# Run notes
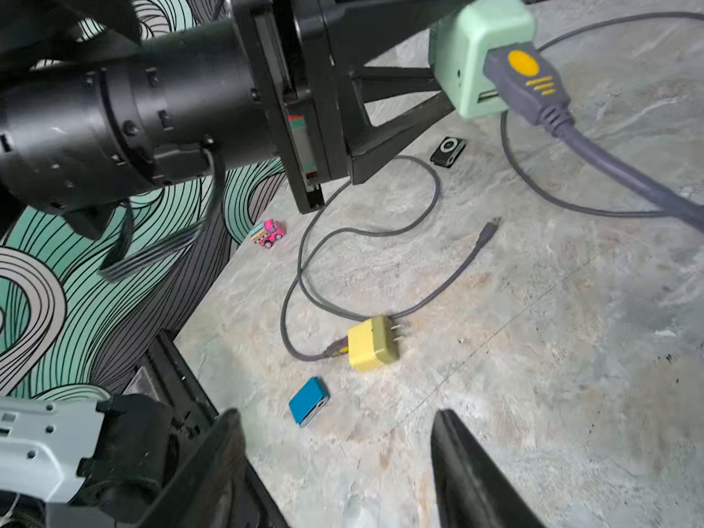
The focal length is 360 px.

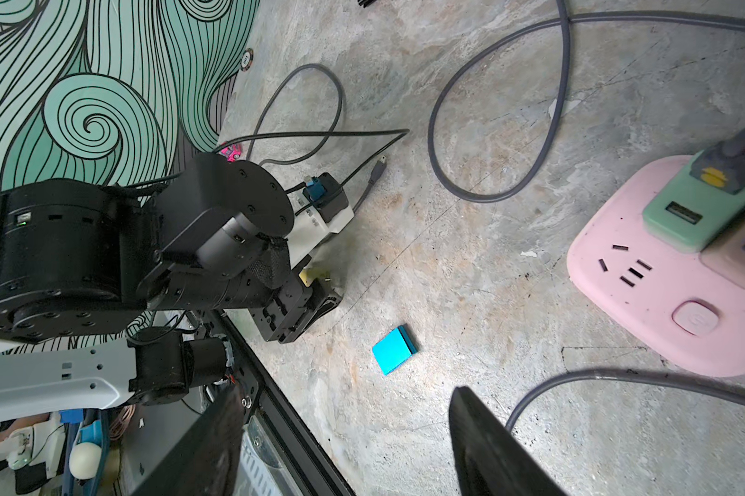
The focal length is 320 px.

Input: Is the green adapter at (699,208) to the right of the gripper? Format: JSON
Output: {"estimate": true}
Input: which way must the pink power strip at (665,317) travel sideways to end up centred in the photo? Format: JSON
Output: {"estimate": "left"}
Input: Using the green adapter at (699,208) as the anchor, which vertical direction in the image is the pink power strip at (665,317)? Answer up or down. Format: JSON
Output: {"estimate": "down"}
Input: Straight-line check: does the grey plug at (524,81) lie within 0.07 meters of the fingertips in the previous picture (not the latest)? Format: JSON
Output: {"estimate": false}
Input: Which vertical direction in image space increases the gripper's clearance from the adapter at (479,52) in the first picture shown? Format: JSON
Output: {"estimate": "down"}
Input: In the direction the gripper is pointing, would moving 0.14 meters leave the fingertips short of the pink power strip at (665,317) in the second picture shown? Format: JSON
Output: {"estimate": false}
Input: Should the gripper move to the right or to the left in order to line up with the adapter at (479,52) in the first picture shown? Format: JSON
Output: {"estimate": "right"}
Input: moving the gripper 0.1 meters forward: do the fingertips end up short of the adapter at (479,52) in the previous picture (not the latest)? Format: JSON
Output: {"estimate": false}
